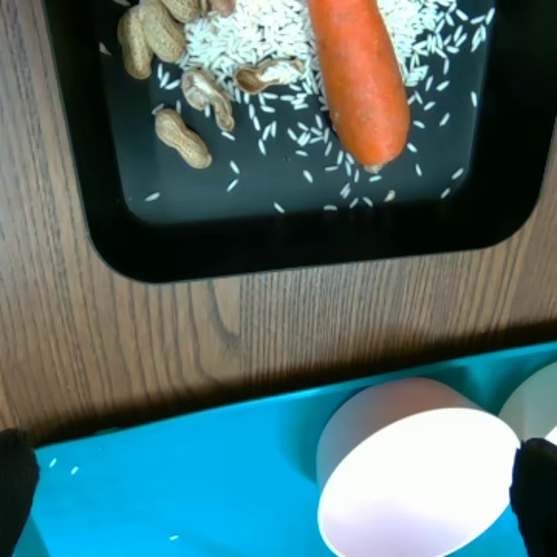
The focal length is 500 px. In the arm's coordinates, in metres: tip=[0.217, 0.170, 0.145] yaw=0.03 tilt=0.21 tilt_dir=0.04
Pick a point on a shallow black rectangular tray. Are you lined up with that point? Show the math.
Shallow black rectangular tray: pixel (206, 234)
Where the gripper would land: (203, 211)
Error right in the picture ≈ 0.001 m
Error up in the picture ≈ -0.010 m
Picture right, in the arm's axes = (cos(yaw), sin(yaw)) = (cos(0.03), sin(0.03)) = (1.000, 0.030)
Picture up, in the arm's axes = (-sin(yaw), cos(yaw)) = (-0.030, 1.000)
Move = error right × picture right + error up × picture up = 0.001 × (1.000, 0.030) + (-0.010) × (-0.030, 1.000) = (0.001, -0.010) m
New position = tip + move = (0.217, 0.170) + (0.001, -0.010) = (0.218, 0.160) m
Distance to move = √(0.001² + (-0.010)²) = 0.010 m
Lined up (within 0.02 m)? 0.010 < 0.02, so yes
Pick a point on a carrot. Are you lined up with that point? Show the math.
Carrot: pixel (361, 71)
Where the gripper would land: (203, 211)
Error right in the picture ≈ 0.060 m
Error up in the picture ≈ 0.060 m
Picture right, in the arm's axes = (cos(yaw), sin(yaw)) = (cos(0.03), sin(0.03)) = (1.000, 0.030)
Picture up, in the arm's axes = (-sin(yaw), cos(yaw)) = (-0.030, 1.000)
Move = error right × picture right + error up × picture up = 0.060 × (1.000, 0.030) + 0.060 × (-0.030, 1.000) = (0.058, 0.062) m
New position = tip + move = (0.217, 0.170) + (0.058, 0.062) = (0.275, 0.232) m
Distance to move = √(0.058² + 0.062²) = 0.085 m
Lined up (within 0.02 m)? 0.085 ≥ 0.02, so no
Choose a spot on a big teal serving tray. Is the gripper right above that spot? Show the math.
Big teal serving tray: pixel (186, 486)
Where the gripper would land: (203, 211)
Error right in the picture ≈ -0.019 m
Error up in the picture ≈ -0.172 m
Picture right, in the arm's axes = (cos(yaw), sin(yaw)) = (cos(0.03), sin(0.03)) = (1.000, 0.030)
Picture up, in the arm's axes = (-sin(yaw), cos(yaw)) = (-0.030, 1.000)
Move = error right × picture right + error up × picture up = -0.019 × (1.000, 0.030) + (-0.172) × (-0.030, 1.000) = (-0.014, -0.173) m
New position = tip + move = (0.217, 0.170) + (-0.014, -0.173) = (0.203, -0.003) m
Distance to move = √((-0.014)² + (-0.173)²) = 0.174 m
Lined up (within 0.02 m)? 0.174 ≥ 0.02, so no
